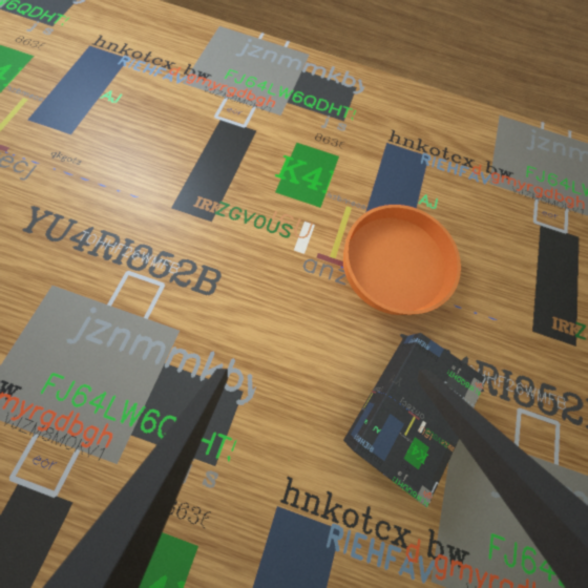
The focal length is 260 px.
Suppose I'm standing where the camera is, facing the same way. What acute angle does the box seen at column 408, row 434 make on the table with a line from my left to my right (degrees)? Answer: 54 degrees
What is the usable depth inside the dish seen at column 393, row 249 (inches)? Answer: 0.5 inches
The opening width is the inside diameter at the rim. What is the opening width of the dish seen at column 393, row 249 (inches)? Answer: 3.7 inches
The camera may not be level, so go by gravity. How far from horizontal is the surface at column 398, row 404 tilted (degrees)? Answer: 0 degrees
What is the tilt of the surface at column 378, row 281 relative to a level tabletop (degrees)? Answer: 0 degrees
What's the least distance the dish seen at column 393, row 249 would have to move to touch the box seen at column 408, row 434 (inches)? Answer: 0.6 inches
